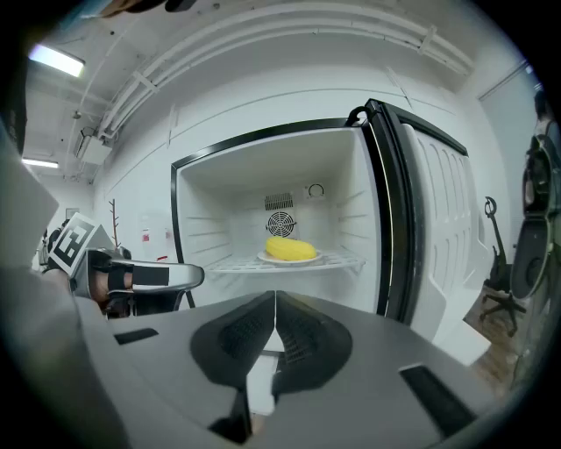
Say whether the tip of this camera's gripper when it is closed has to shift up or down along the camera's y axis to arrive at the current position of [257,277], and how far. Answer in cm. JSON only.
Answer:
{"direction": "down", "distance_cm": 12.6}

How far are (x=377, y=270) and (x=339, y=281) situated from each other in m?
0.229

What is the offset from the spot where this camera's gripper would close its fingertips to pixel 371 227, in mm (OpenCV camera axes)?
(163, -50, 90)

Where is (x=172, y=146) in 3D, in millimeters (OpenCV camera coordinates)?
(-1132, -856, 1070)

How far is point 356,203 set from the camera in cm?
23.9

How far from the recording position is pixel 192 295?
24.7 centimetres

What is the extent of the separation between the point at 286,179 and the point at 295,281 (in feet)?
1.065

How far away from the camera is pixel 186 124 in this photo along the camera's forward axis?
1.043 m

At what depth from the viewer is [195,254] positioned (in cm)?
27.4

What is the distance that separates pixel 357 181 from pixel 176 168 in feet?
1.246

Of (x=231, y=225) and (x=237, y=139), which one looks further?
(x=231, y=225)

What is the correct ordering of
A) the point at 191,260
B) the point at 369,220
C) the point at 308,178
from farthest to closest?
the point at 308,178, the point at 191,260, the point at 369,220

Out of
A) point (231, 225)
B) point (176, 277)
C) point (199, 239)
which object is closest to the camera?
point (176, 277)

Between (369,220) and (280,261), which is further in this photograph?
(280,261)

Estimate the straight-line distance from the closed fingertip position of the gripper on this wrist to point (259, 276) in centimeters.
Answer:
35.9

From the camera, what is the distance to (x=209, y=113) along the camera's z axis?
983 mm

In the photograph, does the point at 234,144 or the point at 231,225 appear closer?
the point at 234,144

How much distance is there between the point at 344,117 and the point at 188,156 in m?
0.317

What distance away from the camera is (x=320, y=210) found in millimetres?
398

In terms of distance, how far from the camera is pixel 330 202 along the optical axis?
1.281ft

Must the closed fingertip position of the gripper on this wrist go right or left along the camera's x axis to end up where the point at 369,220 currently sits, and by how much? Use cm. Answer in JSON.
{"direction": "right", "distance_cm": 16.1}

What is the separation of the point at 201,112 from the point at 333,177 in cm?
154.7

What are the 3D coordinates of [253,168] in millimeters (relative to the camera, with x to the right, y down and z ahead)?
(-57, -133, 292)

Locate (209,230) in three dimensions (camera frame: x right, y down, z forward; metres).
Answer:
(-0.186, 0.012, 0.335)

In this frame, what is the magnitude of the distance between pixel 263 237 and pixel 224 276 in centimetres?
17.3

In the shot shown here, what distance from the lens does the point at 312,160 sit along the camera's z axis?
0.271m

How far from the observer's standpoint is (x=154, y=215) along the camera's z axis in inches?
43.41
